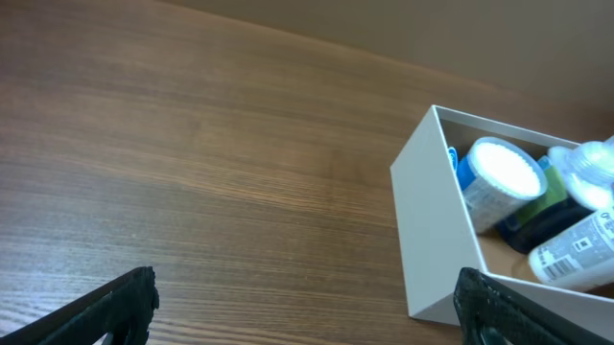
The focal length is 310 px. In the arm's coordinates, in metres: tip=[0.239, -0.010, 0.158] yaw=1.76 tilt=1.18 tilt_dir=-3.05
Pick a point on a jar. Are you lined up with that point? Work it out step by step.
Jar: at (504, 172)
Going straight down, the gripper lands: below the image
Gap right in the image ≈ 0.226 m
Gap up in the image ≈ 0.171 m
Image right, in the arm's axes = (cos(yaw), sin(yaw)) = (cos(1.76), sin(1.76)) = (-0.188, 0.982)
Image up, in the arm's axes = (-sin(yaw), cos(yaw)) = (-0.982, -0.188)
Move = gap right · image right + gap up · image up = 0.226 · (-0.188, 0.982) + 0.171 · (-0.982, -0.188) = (-0.210, 0.190) m
Goal = tip + move = (0.239, -0.010) + (-0.210, 0.190) = (0.029, 0.180) m
Distance to move = √((-0.210)² + 0.190²) = 0.283 m
Lined up (within 0.02 m)? 0.283 ≥ 0.02, so no
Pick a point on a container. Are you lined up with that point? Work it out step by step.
Container: at (430, 225)
Going straight down, the gripper lands: below the image
Gap right in the image ≈ 0.139 m
Gap up in the image ≈ 0.109 m
Image right, in the arm's axes = (cos(yaw), sin(yaw)) = (cos(1.76), sin(1.76)) = (-0.188, 0.982)
Image up, in the arm's axes = (-sin(yaw), cos(yaw)) = (-0.982, -0.188)
Move = gap right · image right + gap up · image up = 0.139 · (-0.188, 0.982) + 0.109 · (-0.982, -0.188) = (-0.133, 0.116) m
Goal = tip + move = (0.239, -0.010) + (-0.133, 0.116) = (0.106, 0.106) m
Distance to move = √((-0.133)² + 0.116²) = 0.176 m
Lined up (within 0.02 m)? 0.176 ≥ 0.02, so no
